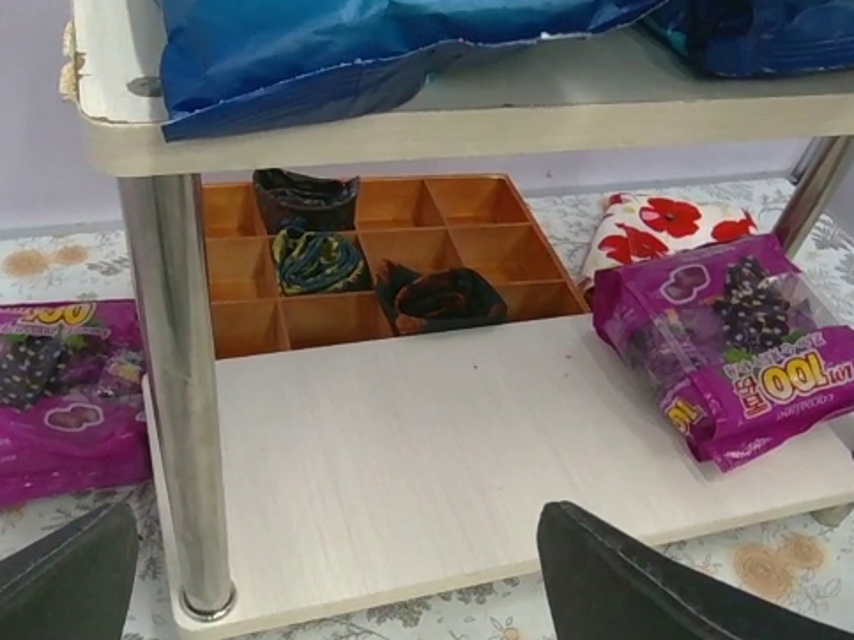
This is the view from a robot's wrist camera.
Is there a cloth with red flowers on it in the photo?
Yes, there is a white cloth item with red flowers at the back right.

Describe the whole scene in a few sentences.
A pale two-level shelf with shiny metal posts stands on a floral-patterned surface, with blue packaging on its upper level. A purple bag lies on the right of the lower level and another is on the left beyond the post. Behind the lower board is a wooden divided tray holding a few rolled dark items, and two dark gripper fingers show at the bottom of the view.

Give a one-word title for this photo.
Shelf

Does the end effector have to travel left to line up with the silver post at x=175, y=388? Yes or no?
yes

